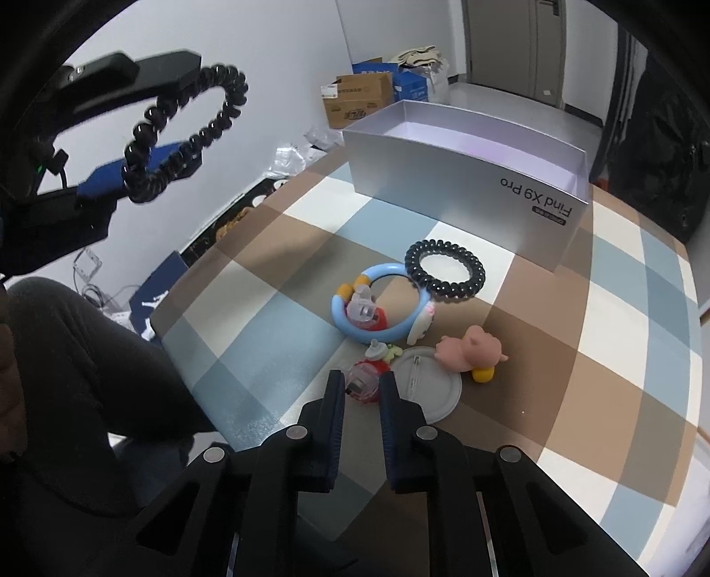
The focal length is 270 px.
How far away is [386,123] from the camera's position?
21.3cm

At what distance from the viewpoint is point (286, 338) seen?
6.37 inches

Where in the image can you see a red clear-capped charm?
(364, 386)

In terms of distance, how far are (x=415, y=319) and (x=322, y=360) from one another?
56mm

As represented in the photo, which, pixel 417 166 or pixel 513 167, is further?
pixel 513 167

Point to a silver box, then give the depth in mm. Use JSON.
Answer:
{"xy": [466, 177], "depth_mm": 151}

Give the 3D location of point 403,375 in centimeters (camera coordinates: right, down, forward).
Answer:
(2.1, 3.5, 13.7)

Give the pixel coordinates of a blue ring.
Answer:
(377, 306)

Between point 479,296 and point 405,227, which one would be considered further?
point 405,227

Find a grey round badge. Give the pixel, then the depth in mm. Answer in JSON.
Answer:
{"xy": [425, 392], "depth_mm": 130}

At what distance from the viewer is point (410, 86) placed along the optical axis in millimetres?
929

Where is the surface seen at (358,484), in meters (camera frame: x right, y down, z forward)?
(-0.002, 0.085, 0.112)

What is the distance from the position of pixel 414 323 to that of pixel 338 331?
0.149 feet

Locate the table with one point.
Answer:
(598, 355)

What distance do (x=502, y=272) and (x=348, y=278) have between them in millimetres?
104

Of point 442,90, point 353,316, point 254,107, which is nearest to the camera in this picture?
point 353,316

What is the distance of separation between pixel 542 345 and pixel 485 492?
0.339ft

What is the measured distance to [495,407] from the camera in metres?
0.121

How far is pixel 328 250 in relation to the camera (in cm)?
19.7

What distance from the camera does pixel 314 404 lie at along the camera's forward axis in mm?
95

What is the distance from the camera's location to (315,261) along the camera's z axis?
0.192m

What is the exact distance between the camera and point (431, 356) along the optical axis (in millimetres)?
140

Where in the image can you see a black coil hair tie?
(445, 275)
